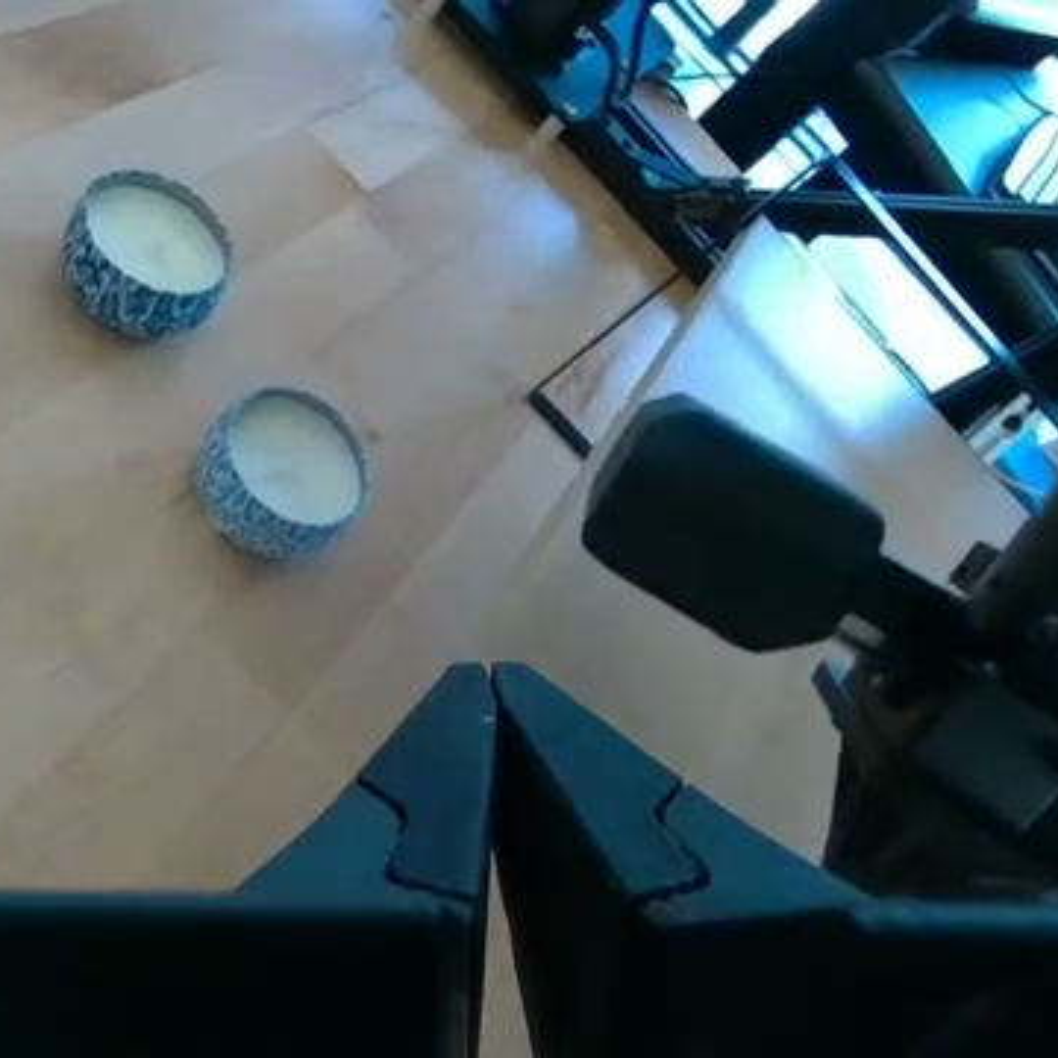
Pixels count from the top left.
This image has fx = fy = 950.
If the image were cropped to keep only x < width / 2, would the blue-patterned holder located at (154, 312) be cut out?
no
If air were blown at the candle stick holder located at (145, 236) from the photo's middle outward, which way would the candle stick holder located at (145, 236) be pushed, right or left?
left
